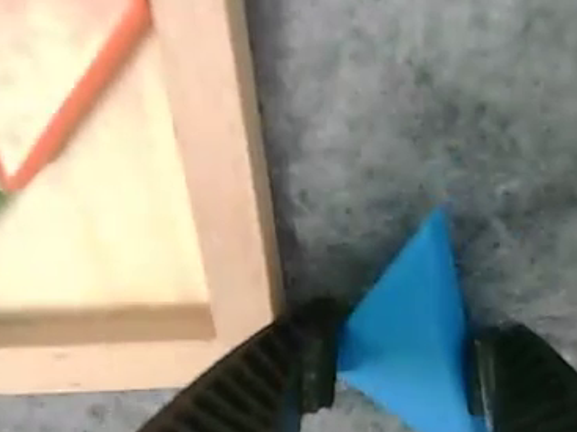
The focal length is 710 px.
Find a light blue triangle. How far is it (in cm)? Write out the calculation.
Position in the image: (417, 329)
Endpoints: (337, 364), (468, 339)
Apparent span = √((468 − 337)² + (364 − 339)²) = 133 px
Real span ≈ 2.2 cm
Distance = focal length × real span / apparent span = 710 × 2.2 / 133 = 11.7 cm
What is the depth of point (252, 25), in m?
0.102
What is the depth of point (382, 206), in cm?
11.5
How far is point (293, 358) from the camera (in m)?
0.108
